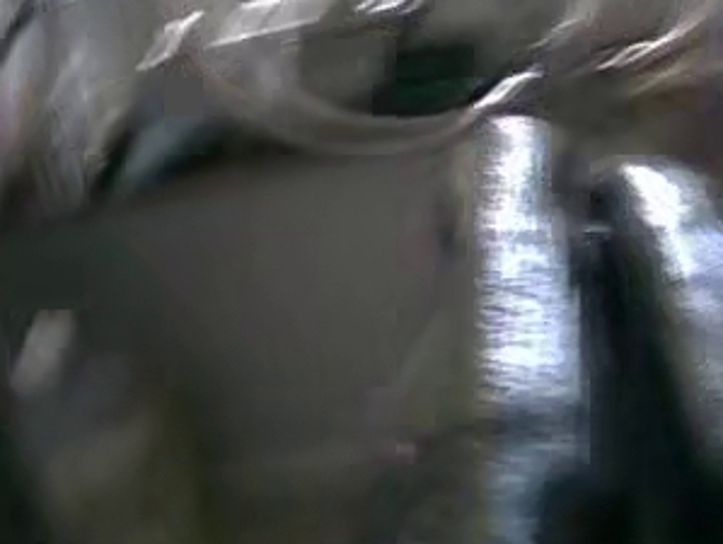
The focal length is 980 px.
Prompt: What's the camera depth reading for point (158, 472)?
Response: ~646 mm

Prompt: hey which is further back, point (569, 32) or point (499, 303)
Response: Point (569, 32)

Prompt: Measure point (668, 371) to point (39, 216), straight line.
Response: ~646 mm

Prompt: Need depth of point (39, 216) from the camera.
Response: ~666 mm

